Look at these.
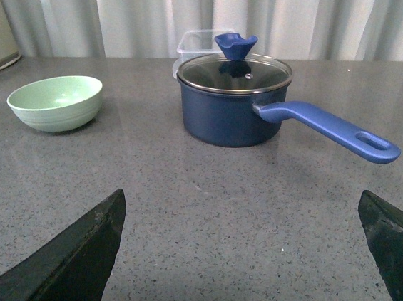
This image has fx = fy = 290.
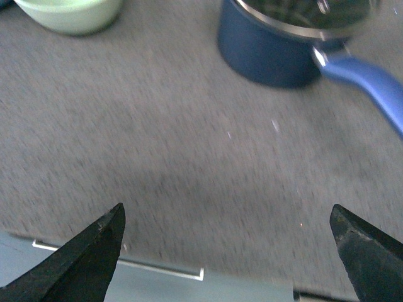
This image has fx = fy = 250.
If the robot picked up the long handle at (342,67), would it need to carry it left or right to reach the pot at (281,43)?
Left

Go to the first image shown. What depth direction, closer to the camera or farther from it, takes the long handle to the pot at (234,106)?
Farther

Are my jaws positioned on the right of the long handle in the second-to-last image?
Nope

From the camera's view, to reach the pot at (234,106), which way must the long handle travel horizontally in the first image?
Left

